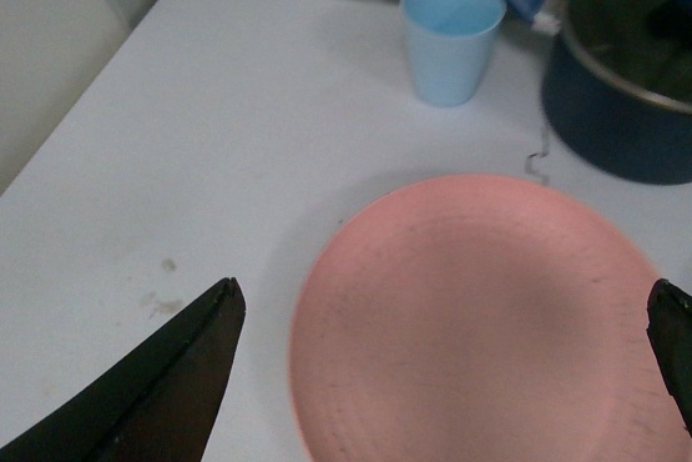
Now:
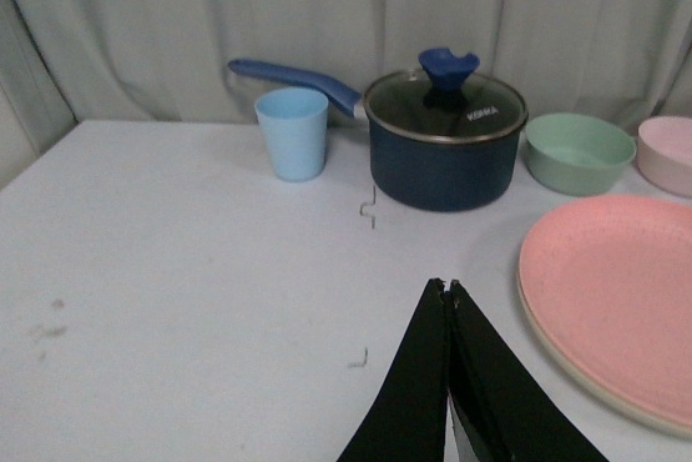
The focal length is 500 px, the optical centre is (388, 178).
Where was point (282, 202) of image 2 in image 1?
[425, 139]
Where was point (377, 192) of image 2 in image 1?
[549, 138]
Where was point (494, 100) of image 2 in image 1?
out of view
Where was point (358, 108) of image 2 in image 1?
[544, 16]
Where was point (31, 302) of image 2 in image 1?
[140, 257]
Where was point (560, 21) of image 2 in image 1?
out of view
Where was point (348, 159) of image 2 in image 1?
[508, 75]
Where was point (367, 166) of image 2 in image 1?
[533, 90]
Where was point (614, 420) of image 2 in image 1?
out of view
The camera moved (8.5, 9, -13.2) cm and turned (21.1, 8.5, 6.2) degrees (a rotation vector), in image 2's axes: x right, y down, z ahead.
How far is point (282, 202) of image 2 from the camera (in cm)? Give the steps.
In image 1: (425, 139)
Lens distortion: small
With the camera's turn undone = (425, 139) rotated by (-21.1, -8.5, -6.2) degrees = (356, 328)
Shift in y = 328 - 202 = 126 px
Pixels from centre = 328 - 178 = 150 px
Depth = (focal length × move down - pixels from centre × move ahead) / shift = (500 × 9 - 150 × (-13.2)) / 126 = (4500 - (-1980)) / 126 = 6480 / 126 = 51.4 cm
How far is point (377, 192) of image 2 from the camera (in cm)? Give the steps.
In image 1: (549, 138)
Lens distortion: small
With the camera's turn undone = (549, 138) rotated by (-21.1, -8.5, -6.2) degrees = (478, 311)
Shift in y = 311 - 192 = 119 px
Pixels from centre = 311 - 178 = 133 px
Depth = (focal length × move down - pixels from centre × move ahead) / shift = (500 × 9 - 133 × (-13.2)) / 119 = (4500 - (-1755.6)) / 119 = 6255.6 / 119 = 52.6 cm
